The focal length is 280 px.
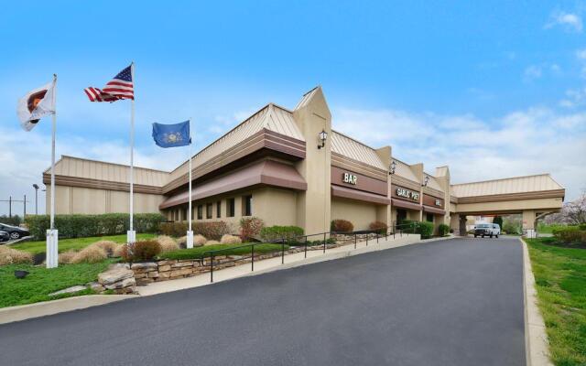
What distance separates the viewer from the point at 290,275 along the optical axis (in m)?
9.30

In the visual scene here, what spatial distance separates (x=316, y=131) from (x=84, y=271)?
1273 centimetres

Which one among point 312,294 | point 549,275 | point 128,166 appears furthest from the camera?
point 128,166

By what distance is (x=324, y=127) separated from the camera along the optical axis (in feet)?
57.3

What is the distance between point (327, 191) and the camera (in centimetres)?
1694

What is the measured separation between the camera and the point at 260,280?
8.77 m

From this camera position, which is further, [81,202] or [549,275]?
[81,202]

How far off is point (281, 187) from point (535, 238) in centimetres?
2932

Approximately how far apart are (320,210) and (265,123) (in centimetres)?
594

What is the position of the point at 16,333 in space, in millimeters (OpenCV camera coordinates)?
(-5275, 2878, 5324)

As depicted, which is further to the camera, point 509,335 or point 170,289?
point 170,289

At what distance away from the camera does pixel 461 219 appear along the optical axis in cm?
4359

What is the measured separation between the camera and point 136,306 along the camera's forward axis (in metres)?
6.65

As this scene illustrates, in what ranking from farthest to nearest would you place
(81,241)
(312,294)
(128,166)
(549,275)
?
1. (128,166)
2. (81,241)
3. (549,275)
4. (312,294)

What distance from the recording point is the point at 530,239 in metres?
27.6

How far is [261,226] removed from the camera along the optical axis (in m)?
14.7

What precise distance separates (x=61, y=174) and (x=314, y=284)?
91.9ft

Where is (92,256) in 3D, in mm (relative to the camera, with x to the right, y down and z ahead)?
(-7641, 2802, 10594)

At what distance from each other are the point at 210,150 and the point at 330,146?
1030 cm

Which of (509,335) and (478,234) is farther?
(478,234)

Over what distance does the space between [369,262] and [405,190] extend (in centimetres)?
1599

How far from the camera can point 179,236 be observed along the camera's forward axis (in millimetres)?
21656

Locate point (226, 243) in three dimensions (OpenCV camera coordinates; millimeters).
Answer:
(-3095, 2839, 12992)
